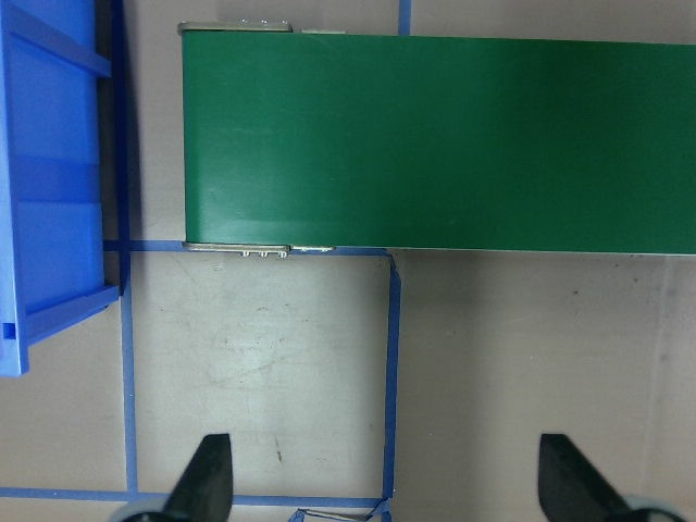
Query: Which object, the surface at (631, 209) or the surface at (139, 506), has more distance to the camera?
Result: The surface at (139, 506)
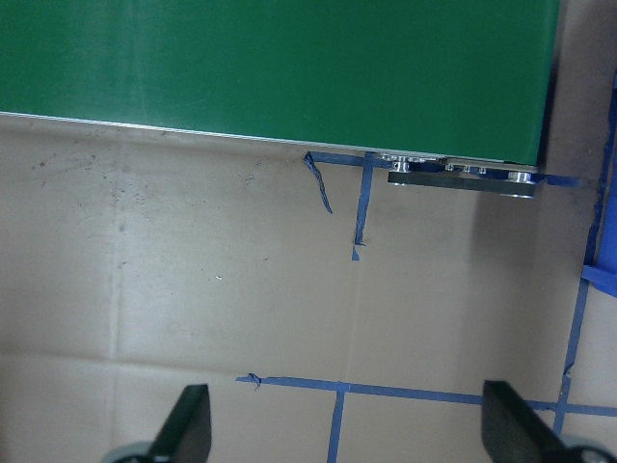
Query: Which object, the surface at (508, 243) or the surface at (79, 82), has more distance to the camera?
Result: The surface at (508, 243)
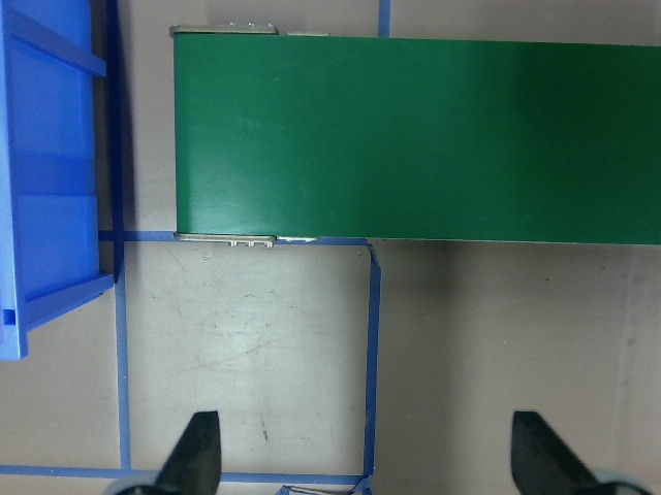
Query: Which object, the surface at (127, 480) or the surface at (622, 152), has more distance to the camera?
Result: The surface at (127, 480)
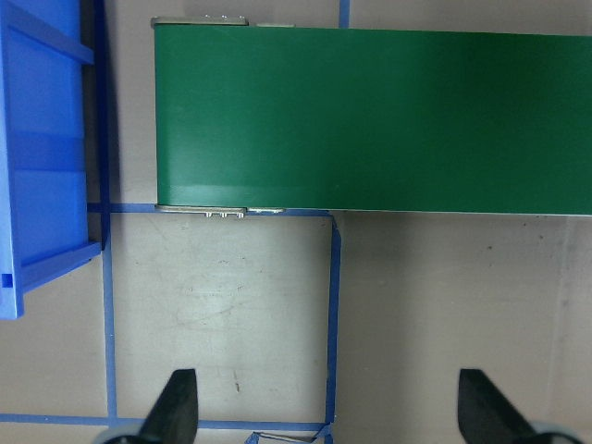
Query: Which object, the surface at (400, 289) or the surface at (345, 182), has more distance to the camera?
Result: The surface at (400, 289)
